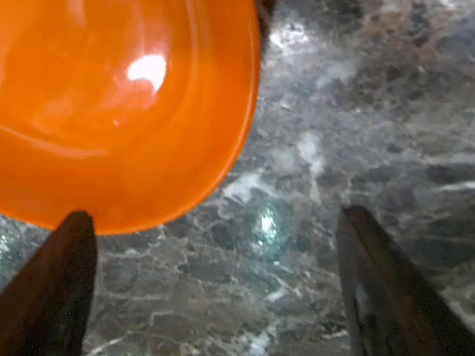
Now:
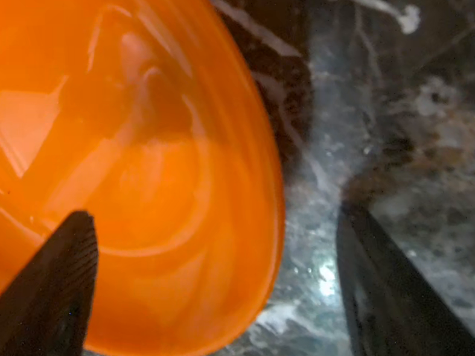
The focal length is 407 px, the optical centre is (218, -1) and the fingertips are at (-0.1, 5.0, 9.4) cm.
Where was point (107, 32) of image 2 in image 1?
out of view
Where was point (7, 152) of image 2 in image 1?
out of view
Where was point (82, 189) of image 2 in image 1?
[63, 83]
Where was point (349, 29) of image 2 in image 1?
out of view
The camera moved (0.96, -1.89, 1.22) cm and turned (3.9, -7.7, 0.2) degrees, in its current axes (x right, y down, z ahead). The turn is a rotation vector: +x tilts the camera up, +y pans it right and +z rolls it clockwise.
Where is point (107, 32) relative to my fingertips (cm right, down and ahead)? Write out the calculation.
In image 1: out of view, so can't triangulate
Depth ≈ 10.0 cm
Right of the camera = (x - centre x) * depth / focal length = (107 - 218) * 10.0 / 407 = -2.7 cm
Down from the camera = (y - centre y) * depth / focal length = (32 - (-1)) * 10.0 / 407 = 0.8 cm
Offset = (right, down, depth) - fingertips = (-2.7, 0.8, 10.0) - (-0.1, 5.0, 9.4) = (-2.6, -4.2, 0.6) cm
Is that point where the fingertips would close? no
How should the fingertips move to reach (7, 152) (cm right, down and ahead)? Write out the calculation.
In image 1: out of view, so can't triangulate
Depth ≈ 12.9 cm
Right of the camera ≈ -6.7 cm
Down from the camera ≈ 4.6 cm
Offset = (right, down, depth) - fingertips = (-6.7, 4.6, 12.9) - (-0.1, 5.0, 9.4) = (-6.6, -0.4, 3.5) cm
Is that point where the fingertips would close? no
